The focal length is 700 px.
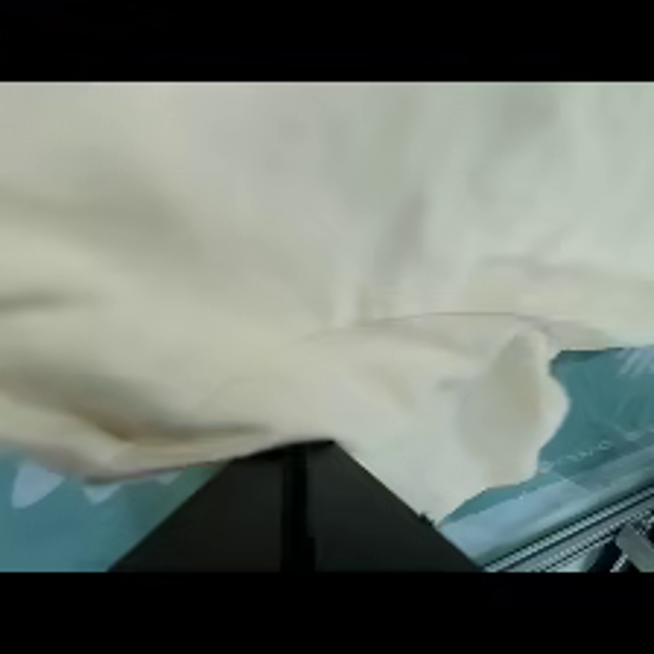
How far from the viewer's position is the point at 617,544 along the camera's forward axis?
583 mm

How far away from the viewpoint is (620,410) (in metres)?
0.41

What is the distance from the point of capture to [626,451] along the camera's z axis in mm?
467

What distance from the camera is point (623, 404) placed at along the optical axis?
0.41 m

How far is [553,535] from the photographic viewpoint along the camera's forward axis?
47.6cm

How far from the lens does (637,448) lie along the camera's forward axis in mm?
479

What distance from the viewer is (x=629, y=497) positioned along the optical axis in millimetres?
545

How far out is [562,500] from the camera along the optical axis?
1.457ft
